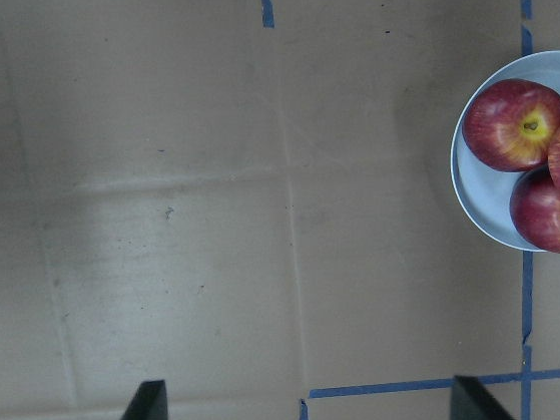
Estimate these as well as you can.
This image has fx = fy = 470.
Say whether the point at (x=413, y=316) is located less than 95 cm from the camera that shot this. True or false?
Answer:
true
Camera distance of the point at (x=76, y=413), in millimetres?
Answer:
489 mm
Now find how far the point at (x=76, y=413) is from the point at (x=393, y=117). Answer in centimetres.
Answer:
44.8 cm
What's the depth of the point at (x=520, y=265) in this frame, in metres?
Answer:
0.466 m
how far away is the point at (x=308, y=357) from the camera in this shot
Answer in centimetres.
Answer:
48.0 cm
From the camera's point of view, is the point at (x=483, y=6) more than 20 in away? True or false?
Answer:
false
